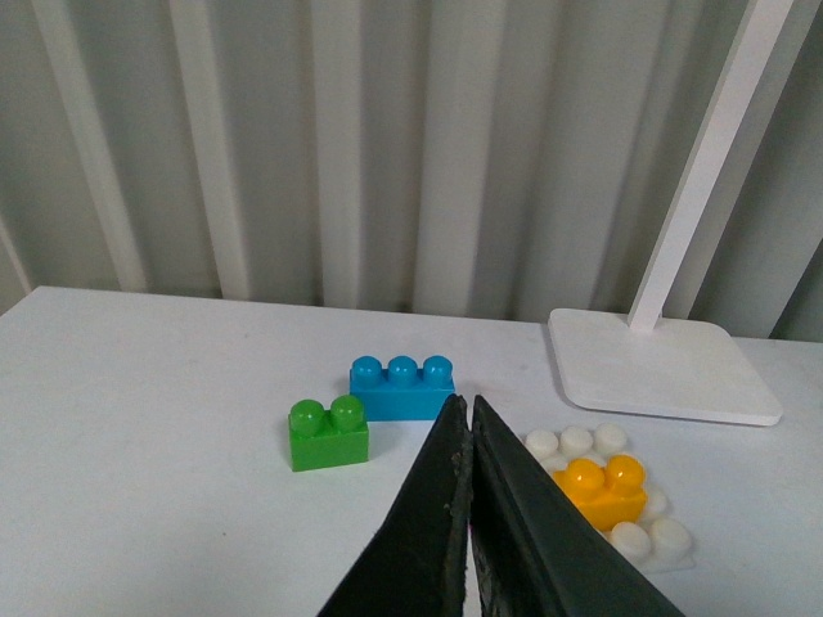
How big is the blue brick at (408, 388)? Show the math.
Physical span ≈ 9.6 cm
Edges: (350, 388), (454, 388)
Span in pixels = 454 − 350 = 104 px
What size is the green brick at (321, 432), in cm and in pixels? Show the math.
Physical span ≈ 6.2 cm
Edges: (290, 437), (366, 427)
Span in pixels = √((366 − 290)² + (437 − 427)²) = 77 px
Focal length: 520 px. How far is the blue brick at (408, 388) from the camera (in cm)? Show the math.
Distance from the camera = focal length × physical span ÷ span in pixels = 520 × 9.6 ÷ 104 = 48.0 cm
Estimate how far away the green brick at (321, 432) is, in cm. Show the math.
Distance from the camera = focal length × physical span ÷ span in pixels = 520 × 6.2 ÷ 77 = 41.9 cm
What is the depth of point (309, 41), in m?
0.550
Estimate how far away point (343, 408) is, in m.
0.420
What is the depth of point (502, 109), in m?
0.571
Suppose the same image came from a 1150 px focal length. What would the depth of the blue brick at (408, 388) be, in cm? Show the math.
Distance from the camera = focal length × physical span ÷ span in pixels = 1150 × 9.6 ÷ 104 = 106.2 cm
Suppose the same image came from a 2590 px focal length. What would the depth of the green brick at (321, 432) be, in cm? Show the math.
Distance from the camera = focal length × physical span ÷ span in pixels = 2590 × 6.2 ÷ 77 = 208.5 cm
